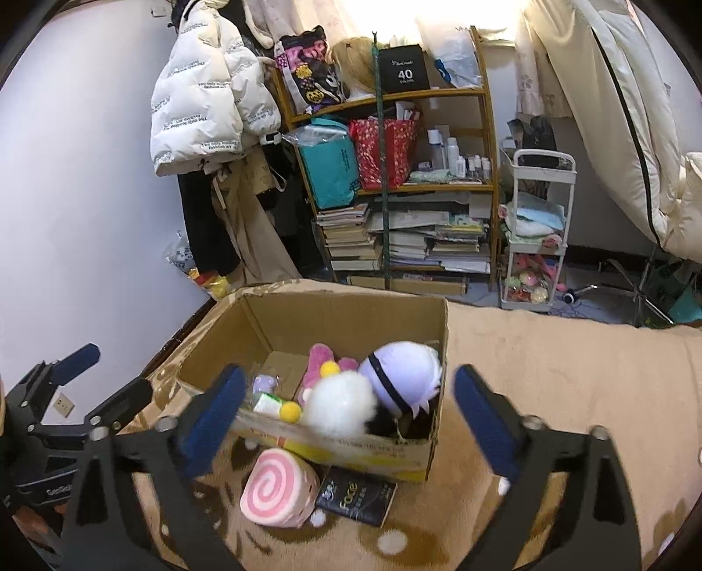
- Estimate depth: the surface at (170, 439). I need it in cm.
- approximately 6.0 cm
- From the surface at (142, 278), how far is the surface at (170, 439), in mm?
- approximately 1197 mm
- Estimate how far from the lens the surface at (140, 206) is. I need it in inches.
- approximately 33.4 in
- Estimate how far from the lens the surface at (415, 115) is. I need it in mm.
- approximately 745 mm
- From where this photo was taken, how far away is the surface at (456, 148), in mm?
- approximately 794 mm
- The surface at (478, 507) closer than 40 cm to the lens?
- yes
